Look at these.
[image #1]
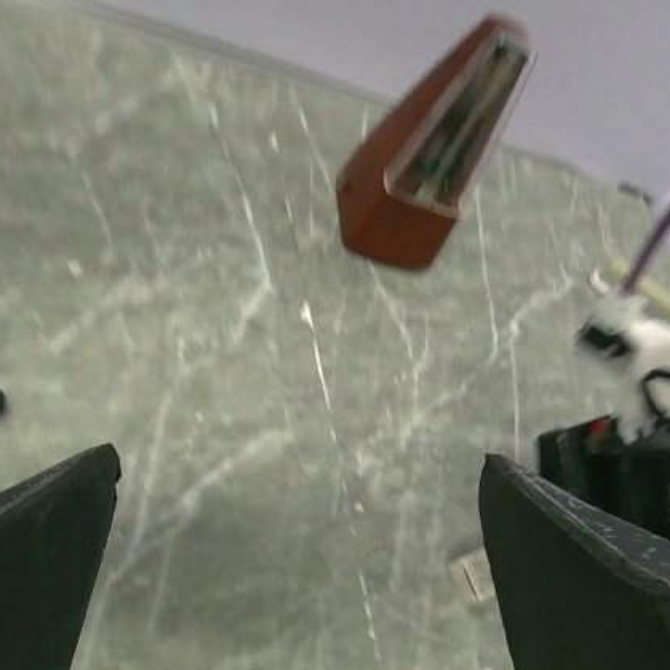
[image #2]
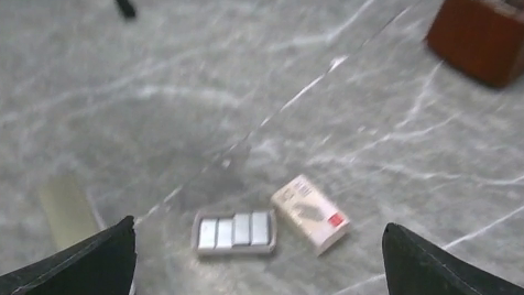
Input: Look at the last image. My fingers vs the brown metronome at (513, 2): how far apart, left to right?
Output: right 0.204 metres
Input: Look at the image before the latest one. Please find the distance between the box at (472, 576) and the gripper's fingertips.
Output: 0.352 metres
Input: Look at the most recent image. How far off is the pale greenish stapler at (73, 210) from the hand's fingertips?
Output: 0.246 metres
